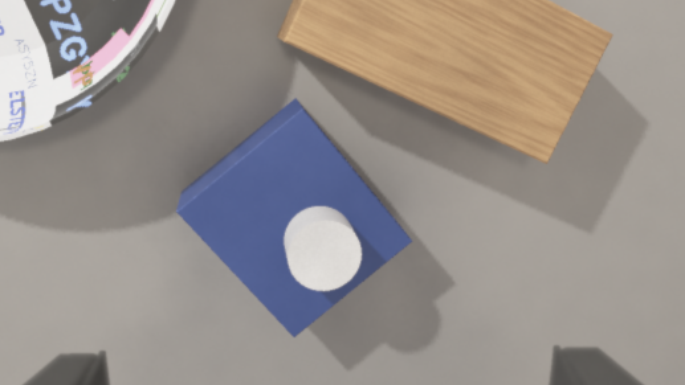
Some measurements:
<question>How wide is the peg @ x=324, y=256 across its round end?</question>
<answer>2.6 centimeters</answer>
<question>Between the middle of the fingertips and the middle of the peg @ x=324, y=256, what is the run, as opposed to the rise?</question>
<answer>3.9 centimeters</answer>
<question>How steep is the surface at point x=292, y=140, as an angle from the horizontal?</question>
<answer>0 deg</answer>
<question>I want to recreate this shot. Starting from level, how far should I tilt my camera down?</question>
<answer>72 deg</answer>
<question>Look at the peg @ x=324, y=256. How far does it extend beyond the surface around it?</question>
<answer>1.8 centimeters</answer>
